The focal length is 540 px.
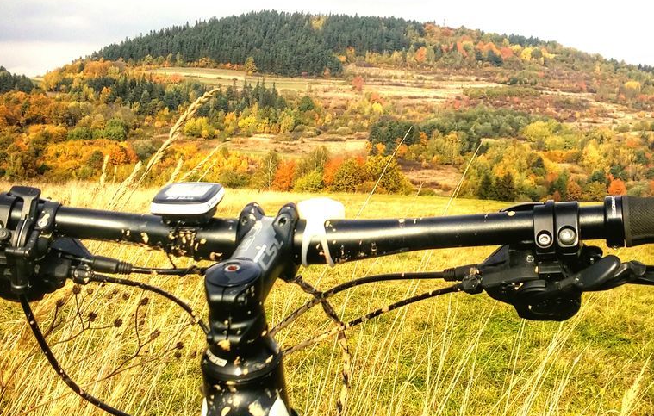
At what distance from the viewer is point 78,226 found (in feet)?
4.05

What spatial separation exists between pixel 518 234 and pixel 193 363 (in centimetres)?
575

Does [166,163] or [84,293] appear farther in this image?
[166,163]

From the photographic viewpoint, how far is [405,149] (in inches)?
2701

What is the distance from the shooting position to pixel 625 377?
652 cm

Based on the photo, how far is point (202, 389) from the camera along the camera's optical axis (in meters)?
0.85

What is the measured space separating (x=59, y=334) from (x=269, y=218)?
11.3ft

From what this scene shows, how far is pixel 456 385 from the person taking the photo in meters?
6.11

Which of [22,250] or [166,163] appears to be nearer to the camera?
[22,250]

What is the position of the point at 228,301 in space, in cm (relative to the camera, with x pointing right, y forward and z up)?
(-13, 75, -13)

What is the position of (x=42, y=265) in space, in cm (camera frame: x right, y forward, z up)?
(-63, 123, -13)

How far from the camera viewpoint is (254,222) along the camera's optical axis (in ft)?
3.49

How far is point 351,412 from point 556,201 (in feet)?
11.1

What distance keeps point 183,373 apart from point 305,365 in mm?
1446

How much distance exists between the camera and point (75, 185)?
15149 millimetres

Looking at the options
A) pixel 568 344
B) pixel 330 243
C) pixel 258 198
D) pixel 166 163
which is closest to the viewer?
pixel 330 243

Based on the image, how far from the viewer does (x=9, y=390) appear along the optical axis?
9.80ft

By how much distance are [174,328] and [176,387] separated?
60.8 inches

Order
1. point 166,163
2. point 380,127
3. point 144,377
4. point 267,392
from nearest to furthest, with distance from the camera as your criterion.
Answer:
1. point 267,392
2. point 144,377
3. point 166,163
4. point 380,127

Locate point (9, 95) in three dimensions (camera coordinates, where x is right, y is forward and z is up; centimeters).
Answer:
(-4118, 7362, 1447)

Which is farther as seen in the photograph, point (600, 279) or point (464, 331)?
point (464, 331)

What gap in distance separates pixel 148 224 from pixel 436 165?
7070 centimetres

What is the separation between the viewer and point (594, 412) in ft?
18.9
